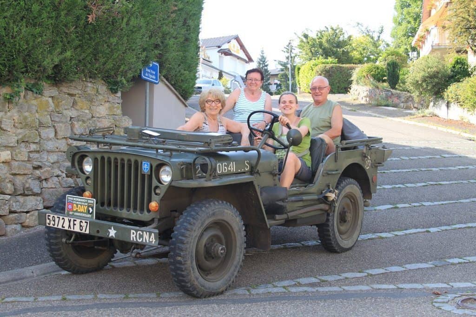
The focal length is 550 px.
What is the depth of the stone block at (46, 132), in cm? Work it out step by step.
Edge pixels: (39, 132), (55, 132)
Physical size ~ 22.7 cm
Size in the image = 55 - 39 = 16 px
Depth = focal length * physical size / size in the image = 550 * 22.7 / 16 = 780.3 cm
